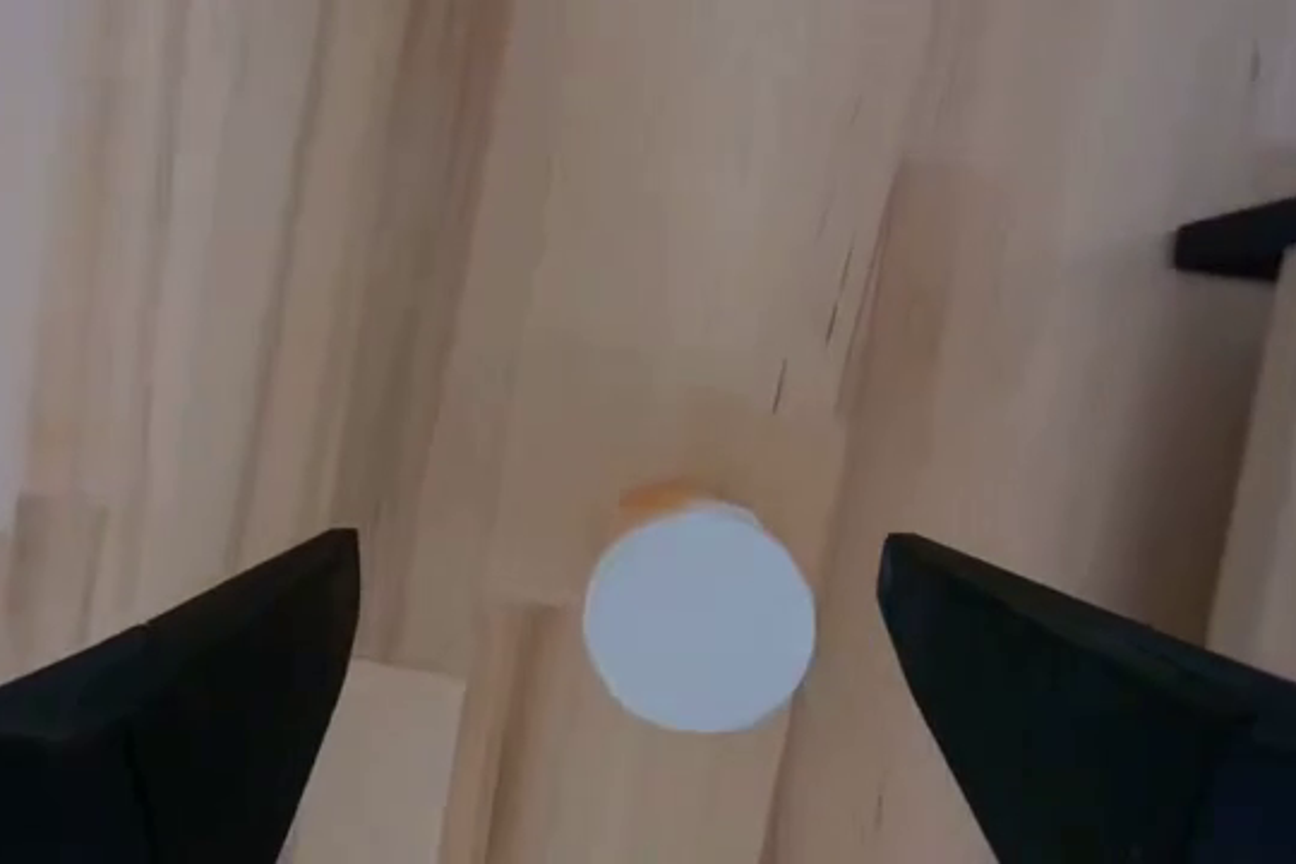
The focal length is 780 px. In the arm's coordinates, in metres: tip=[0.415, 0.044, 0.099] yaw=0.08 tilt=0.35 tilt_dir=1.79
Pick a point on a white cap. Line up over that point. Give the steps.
White cap: at (697, 613)
Going straight down, the gripper lands at: (631, 539)
Gap right in the picture: about 0.013 m
Gap up in the picture: about -0.014 m
Picture right, in the arm's axes = (cos(yaw), sin(yaw)) = (cos(0.08), sin(0.08)) = (0.997, 0.080)
Picture up, in the arm's axes = (-sin(yaw), cos(yaw)) = (-0.080, 0.997)
Move = gap right * picture right + gap up * picture up = 0.013 * (0.997, 0.080) + (-0.014) * (-0.080, 0.997) = (0.014, -0.013) m
Target = tip + move = (0.415, 0.044) + (0.014, -0.013) = (0.429, 0.031) m
Distance to move = sqrt(0.014^2 + (-0.013)^2) = 0.019 m
Lined up already (within 0.02 m)? 0.019 < 0.02, so yes
